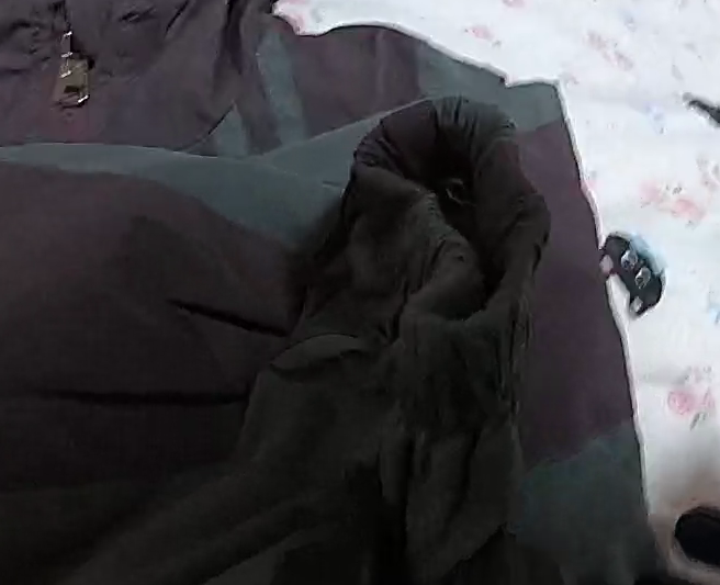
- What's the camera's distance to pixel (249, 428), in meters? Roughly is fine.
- ~0.15m.
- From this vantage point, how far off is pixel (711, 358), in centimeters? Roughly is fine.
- ~24cm.
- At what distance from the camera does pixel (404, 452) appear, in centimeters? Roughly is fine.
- ~12cm.
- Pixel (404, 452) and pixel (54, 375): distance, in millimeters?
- ~79mm.
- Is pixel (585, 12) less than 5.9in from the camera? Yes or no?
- No.
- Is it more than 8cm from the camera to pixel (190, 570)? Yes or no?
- Yes.
